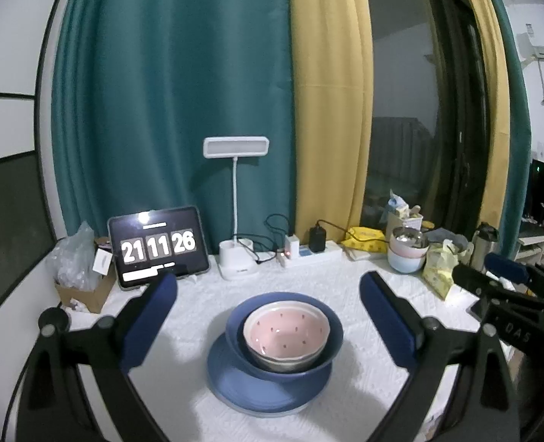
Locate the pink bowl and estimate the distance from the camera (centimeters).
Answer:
(287, 335), 34.4 centimeters

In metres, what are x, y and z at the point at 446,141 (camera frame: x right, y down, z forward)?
(1.023, -0.447, 1.030)

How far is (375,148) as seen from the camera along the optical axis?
108.2cm

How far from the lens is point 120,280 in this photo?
46.2 cm

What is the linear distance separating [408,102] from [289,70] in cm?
89.6

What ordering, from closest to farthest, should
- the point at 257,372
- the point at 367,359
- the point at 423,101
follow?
the point at 257,372 < the point at 367,359 < the point at 423,101

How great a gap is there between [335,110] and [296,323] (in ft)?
1.628

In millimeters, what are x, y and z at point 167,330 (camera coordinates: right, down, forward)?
(-204, 219, 393)

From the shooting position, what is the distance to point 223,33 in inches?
16.95

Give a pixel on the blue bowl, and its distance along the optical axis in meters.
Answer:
(329, 348), 0.281 meters

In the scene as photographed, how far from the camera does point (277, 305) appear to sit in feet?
1.166

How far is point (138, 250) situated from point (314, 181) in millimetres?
492

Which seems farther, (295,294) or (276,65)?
(276,65)

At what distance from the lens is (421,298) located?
46.3 centimetres

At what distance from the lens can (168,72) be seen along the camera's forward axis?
45.5 cm

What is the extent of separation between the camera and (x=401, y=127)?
3.522ft

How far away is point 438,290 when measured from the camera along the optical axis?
18.16 inches

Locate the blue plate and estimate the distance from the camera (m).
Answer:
(268, 398), 0.269 m

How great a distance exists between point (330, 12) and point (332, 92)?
0.231 metres

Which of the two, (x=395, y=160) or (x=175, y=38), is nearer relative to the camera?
(x=175, y=38)
